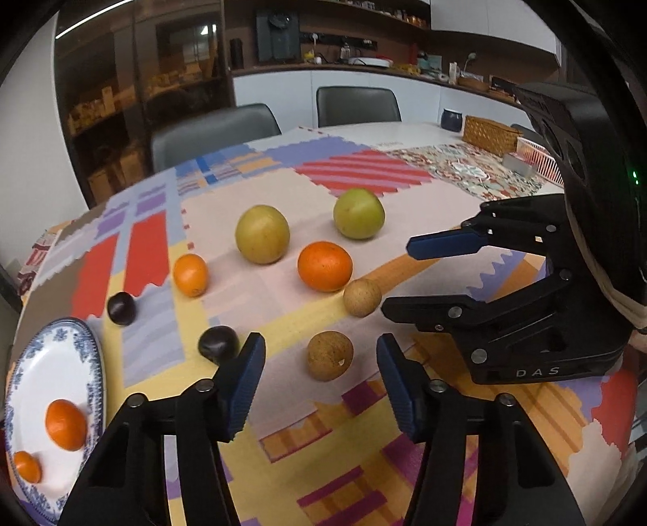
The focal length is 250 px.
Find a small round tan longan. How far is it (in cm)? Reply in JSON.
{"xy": [328, 347], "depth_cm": 13.2}
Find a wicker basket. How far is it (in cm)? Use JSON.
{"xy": [486, 134], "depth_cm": 54.4}
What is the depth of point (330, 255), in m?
0.17
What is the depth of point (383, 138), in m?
0.55
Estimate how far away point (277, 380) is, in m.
0.14
